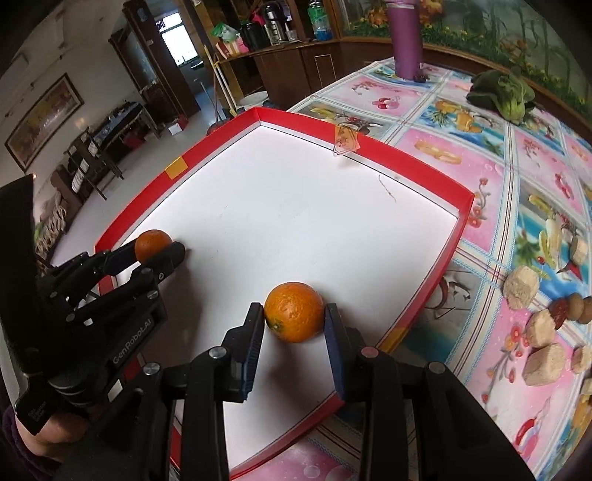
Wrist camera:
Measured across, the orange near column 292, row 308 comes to 3.0 centimetres.
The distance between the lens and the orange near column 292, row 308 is 10.7 centimetres.
